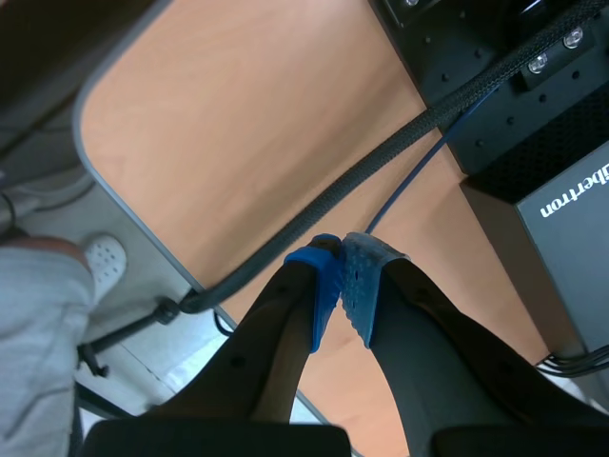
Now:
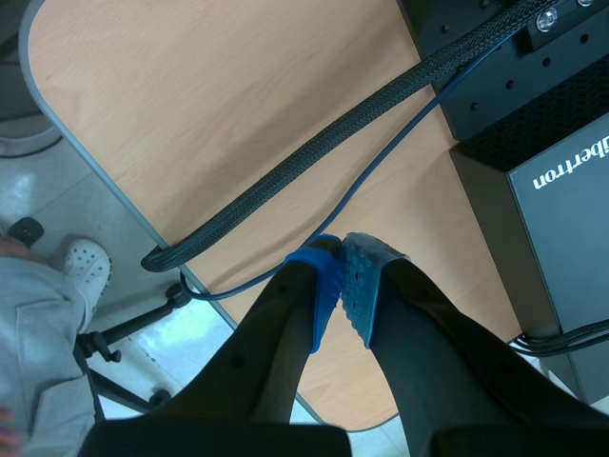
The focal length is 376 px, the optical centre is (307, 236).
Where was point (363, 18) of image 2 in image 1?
[370, 74]
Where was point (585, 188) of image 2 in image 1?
[592, 213]
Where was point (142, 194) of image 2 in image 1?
[178, 243]
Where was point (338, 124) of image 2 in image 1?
[354, 169]
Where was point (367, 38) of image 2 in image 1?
[375, 91]
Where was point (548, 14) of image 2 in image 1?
[539, 58]
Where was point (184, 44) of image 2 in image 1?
[212, 109]
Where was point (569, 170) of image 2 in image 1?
[574, 198]
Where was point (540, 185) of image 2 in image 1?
[547, 213]
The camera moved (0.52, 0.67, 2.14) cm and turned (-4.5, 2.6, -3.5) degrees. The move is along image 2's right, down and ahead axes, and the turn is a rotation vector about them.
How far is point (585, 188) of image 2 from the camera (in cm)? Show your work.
Same point in image 1: (592, 213)
Lens distortion: small
Corrected for the turn = (592, 213) rotated by (4.5, -2.6, 3.5) degrees = (569, 201)
Shift in x = 569 − 585 = -16 px
Pixels from centre = 569 − 307 = 262 px
Depth = (focal length × move right − pixels from centre × move ahead) ÷ shift = (376 × 0.52 − 262 × 2.14) ÷ (-16) = (195.52 − 560.68) ÷ (-16) = -365.16 ÷ (-16) = 22.8 cm
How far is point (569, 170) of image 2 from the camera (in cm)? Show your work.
Same point in image 1: (574, 198)
Lens distortion: small
Corrected for the turn = (574, 198) rotated by (4.5, -2.6, 3.5) degrees = (554, 185)
Shift in x = 554 − 569 = -15 px
Pixels from centre = 554 − 307 = 247 px
Depth = (focal length × move right − pixels from centre × move ahead) ÷ shift = (376 × 0.52 − 247 × 2.14) ÷ (-15) = (195.52 − 528.58) ÷ (-15) = -333.06 ÷ (-15) = 22.2 cm
